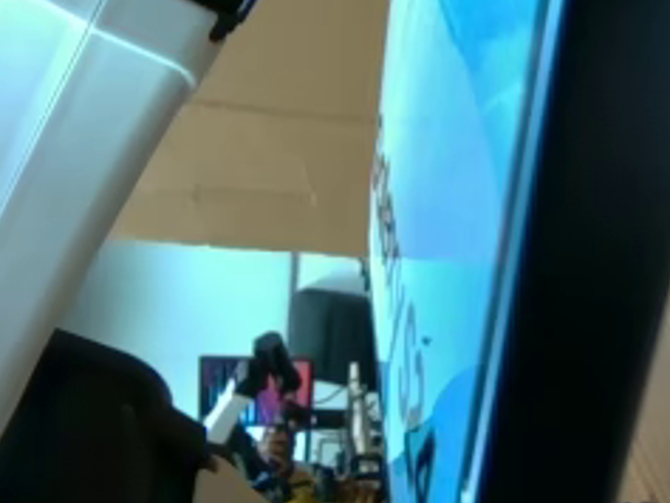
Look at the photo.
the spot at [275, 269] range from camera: 3.723 meters
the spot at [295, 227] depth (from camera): 0.977 meters
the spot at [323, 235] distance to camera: 0.975 meters
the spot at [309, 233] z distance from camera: 0.977 meters
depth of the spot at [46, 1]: 0.217 meters
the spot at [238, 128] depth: 0.950 meters
